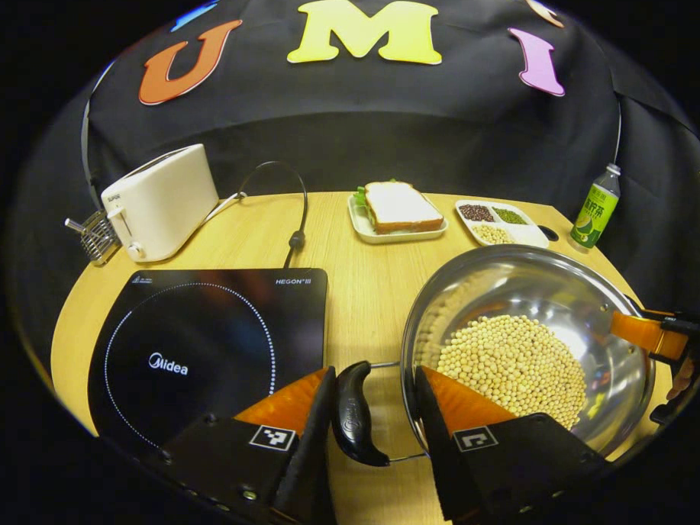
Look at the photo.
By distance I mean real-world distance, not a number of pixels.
how far apart the spot at 324,174 and the spot at 285,205
Reply in plain English.
approx 15.6 centimeters

Find the distance between the plate at 396,236 and the camera. Reply in plain English.
That's 32.1 centimeters.

Camera-wise, the spot at 208,368 or the wooden bench at 353,295, which is closer? Reply in plain English.
The nearer one is the spot at 208,368.

